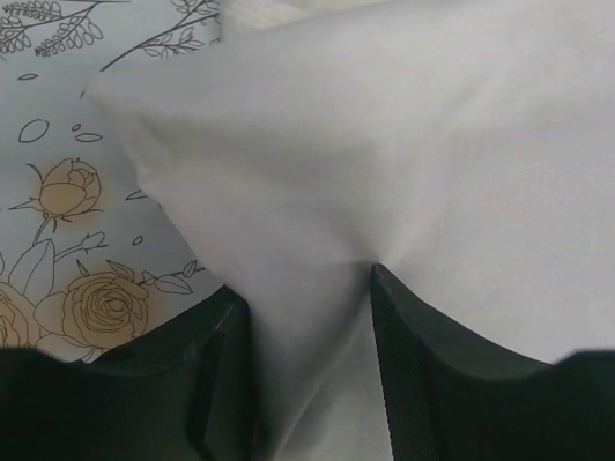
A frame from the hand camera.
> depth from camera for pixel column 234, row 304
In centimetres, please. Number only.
10.4
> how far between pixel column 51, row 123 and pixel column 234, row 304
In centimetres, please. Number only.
8.3
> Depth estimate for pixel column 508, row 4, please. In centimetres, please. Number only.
13.5
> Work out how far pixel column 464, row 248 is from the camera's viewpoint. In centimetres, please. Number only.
15.1
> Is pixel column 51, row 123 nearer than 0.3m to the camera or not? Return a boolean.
true
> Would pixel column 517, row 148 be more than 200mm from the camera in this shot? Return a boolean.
false
